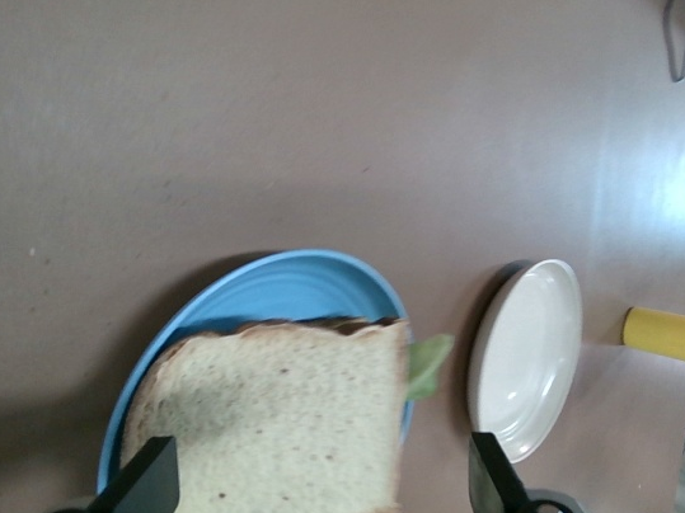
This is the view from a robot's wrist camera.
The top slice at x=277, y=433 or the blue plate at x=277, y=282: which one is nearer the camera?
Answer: The top slice.
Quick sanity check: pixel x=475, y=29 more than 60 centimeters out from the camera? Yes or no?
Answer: no
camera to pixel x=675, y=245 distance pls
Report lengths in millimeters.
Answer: Estimated at 885 millimeters.
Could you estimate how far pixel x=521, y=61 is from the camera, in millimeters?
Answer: Looks like 427 millimeters.
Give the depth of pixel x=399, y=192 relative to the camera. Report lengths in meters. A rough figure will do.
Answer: 0.34 meters, roughly.
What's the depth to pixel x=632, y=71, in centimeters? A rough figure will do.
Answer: Approximately 61 centimeters.
